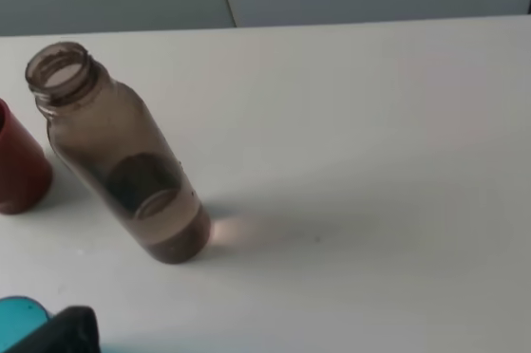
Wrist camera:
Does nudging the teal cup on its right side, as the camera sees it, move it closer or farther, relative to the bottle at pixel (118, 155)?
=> Farther
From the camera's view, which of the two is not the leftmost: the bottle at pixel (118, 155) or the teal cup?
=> The bottle
